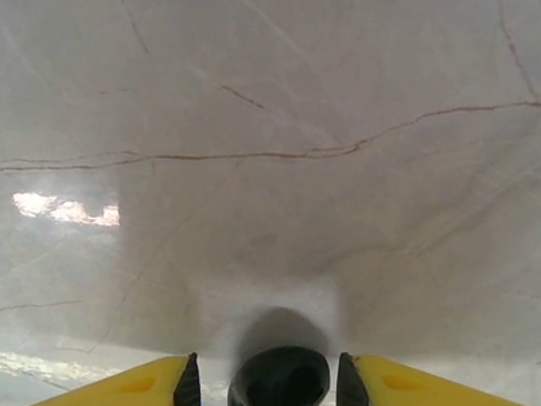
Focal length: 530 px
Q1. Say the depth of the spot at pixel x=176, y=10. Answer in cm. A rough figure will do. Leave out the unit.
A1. 7

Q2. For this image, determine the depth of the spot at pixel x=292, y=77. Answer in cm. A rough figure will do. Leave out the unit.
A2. 8

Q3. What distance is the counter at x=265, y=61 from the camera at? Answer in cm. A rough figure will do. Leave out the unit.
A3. 8

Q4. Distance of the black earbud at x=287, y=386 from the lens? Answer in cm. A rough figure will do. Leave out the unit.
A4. 9

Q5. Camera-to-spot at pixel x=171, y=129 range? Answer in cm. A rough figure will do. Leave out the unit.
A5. 8

